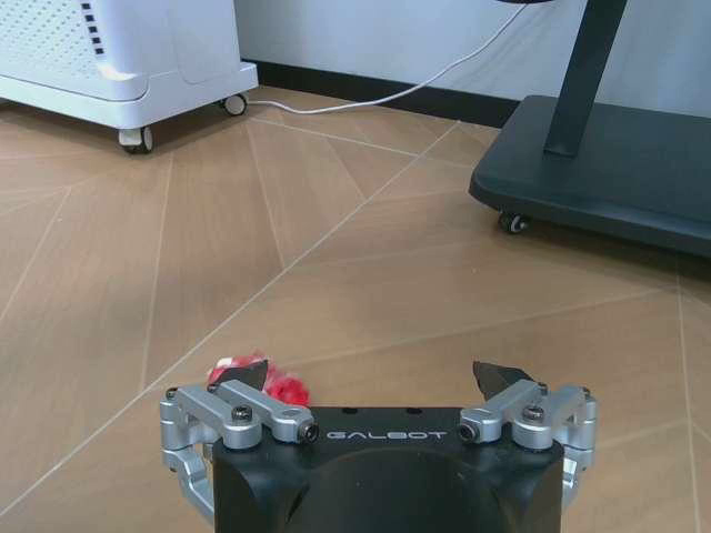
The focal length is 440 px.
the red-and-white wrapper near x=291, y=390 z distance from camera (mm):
325
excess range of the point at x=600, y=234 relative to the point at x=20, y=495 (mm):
280
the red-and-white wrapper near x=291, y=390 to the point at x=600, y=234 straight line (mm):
465
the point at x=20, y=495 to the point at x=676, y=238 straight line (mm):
595
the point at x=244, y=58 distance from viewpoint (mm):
1128
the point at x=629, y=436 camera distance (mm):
332
